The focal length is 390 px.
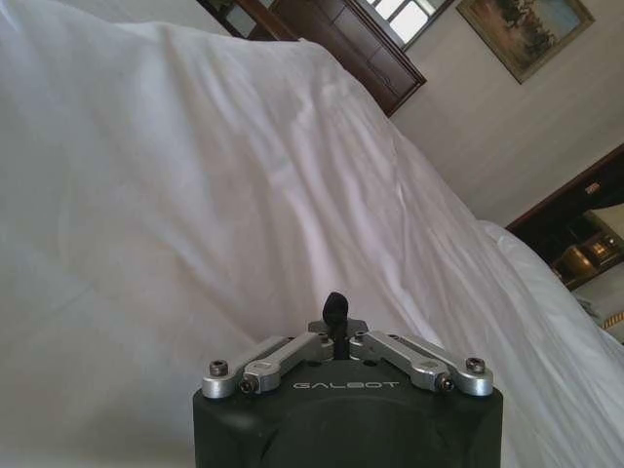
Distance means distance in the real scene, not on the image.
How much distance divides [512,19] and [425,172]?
2.613 meters

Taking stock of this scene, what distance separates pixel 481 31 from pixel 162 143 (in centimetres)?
344.0

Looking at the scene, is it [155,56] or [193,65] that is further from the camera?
[193,65]

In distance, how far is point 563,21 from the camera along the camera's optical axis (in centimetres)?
286.9

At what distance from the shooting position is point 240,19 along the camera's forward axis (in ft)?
9.699

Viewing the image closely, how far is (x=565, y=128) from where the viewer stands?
125.26 inches

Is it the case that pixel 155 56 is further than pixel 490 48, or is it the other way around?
pixel 490 48

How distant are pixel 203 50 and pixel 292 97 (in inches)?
6.41

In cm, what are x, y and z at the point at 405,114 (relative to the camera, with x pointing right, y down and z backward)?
(78.5, -107.4, -330.5)

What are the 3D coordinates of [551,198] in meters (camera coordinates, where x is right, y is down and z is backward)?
(2.081, -0.358, -3.347)

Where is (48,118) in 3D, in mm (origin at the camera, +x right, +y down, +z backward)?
(-118, -54, -170)

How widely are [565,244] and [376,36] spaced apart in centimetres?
234.2

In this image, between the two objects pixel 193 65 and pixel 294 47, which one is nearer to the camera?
pixel 193 65

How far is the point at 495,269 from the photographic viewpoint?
3.011 ft

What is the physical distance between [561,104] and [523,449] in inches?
139.88

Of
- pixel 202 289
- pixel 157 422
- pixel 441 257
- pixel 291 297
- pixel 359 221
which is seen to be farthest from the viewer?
pixel 441 257

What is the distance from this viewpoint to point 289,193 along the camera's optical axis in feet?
1.085

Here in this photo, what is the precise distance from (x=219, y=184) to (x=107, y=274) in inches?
4.28

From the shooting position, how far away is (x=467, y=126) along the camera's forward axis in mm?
3281

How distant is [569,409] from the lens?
599 millimetres

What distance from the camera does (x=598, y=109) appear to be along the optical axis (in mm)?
3093

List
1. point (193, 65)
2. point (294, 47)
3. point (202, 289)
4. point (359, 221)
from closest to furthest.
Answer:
1. point (202, 289)
2. point (193, 65)
3. point (359, 221)
4. point (294, 47)

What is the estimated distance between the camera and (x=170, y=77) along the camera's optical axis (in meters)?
0.281
